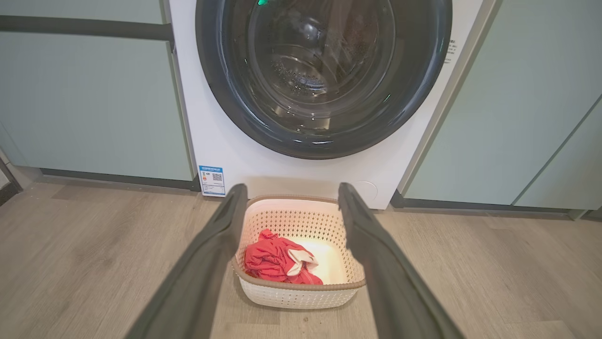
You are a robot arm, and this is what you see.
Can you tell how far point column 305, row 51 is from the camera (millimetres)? Looks like 505 mm.
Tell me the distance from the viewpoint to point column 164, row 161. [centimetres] Depth: 66.1 cm.
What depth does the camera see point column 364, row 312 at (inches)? Its depth is about 21.0 in.
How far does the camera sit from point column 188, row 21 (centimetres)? 44.7 cm, roughly.
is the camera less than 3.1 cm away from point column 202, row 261 no
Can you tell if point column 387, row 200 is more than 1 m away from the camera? no
